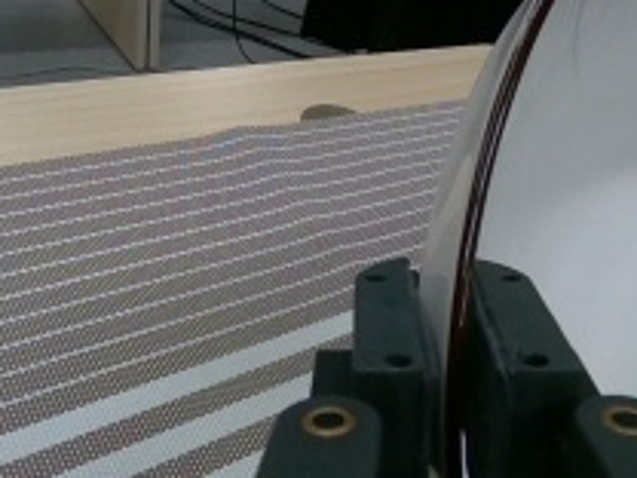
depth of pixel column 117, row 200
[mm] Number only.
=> 343
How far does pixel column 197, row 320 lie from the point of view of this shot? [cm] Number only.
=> 29.0
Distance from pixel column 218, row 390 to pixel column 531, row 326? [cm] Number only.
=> 19.9
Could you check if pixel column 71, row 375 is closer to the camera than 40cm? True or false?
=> True
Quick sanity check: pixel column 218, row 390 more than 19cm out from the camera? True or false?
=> True
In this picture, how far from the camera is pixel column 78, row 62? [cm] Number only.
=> 177.0
